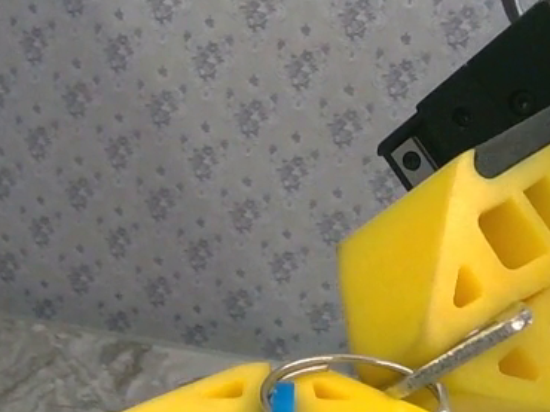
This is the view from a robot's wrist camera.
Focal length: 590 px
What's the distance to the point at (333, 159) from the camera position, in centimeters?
72.4 cm

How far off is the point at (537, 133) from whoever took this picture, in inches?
4.2 in

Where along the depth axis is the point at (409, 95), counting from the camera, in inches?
26.9 in

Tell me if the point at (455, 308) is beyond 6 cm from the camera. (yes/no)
yes

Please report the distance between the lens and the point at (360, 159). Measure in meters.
0.718 m

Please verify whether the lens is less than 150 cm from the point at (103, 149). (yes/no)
yes

